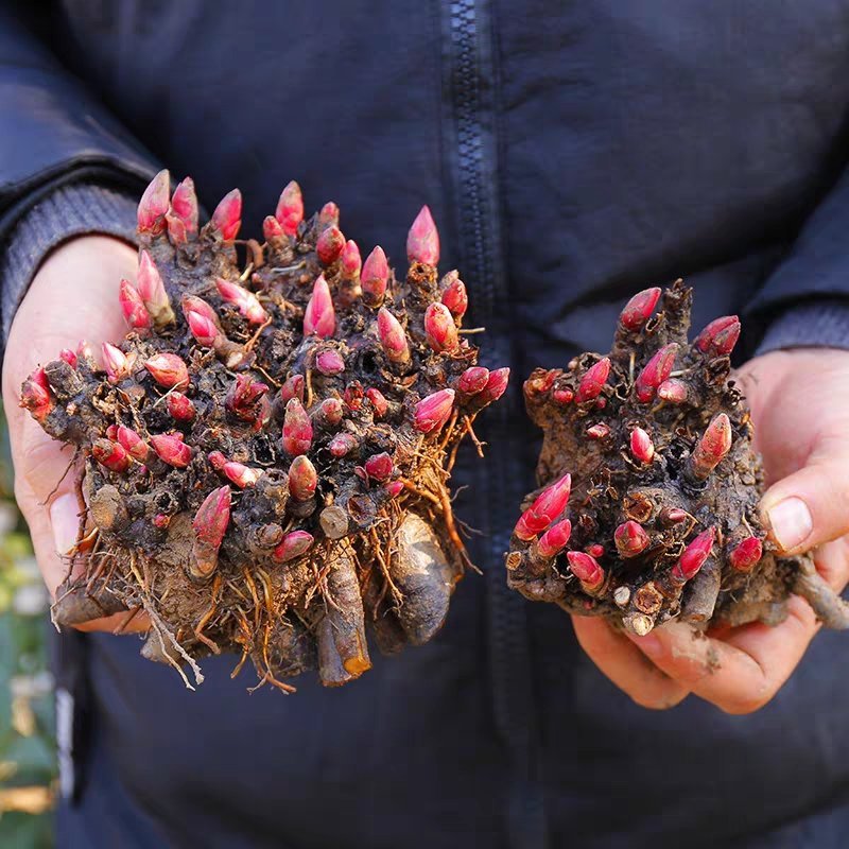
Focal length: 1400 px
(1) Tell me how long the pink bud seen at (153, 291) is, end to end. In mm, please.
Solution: Approximately 23 mm.
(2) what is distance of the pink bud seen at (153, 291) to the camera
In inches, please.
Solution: Approximately 16.6 in.
